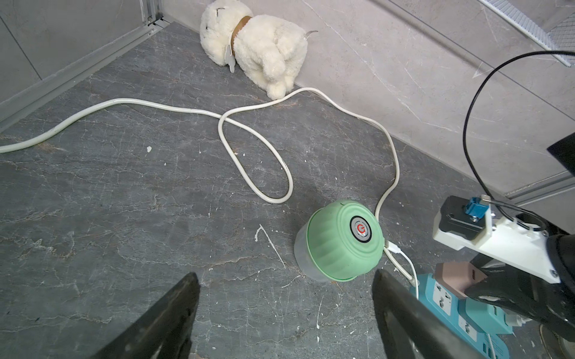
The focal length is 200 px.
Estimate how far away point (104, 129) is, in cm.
30.0
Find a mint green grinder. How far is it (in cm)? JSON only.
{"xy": [338, 247], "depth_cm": 21.9}
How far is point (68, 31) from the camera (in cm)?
36.0
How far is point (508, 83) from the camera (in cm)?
46.5
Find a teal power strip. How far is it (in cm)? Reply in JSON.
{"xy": [436, 297], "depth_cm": 32.3}
